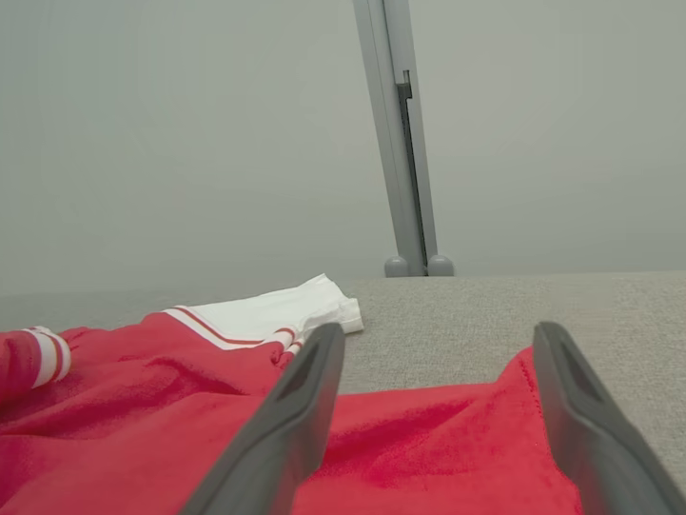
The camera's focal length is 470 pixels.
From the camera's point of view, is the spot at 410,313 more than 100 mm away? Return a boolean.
true
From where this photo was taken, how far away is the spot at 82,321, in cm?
42.2 cm
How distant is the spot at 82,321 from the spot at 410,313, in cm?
27.7 cm
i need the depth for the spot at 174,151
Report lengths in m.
0.776 m
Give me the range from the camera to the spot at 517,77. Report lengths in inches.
22.6 in
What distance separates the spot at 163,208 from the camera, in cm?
82.4 cm
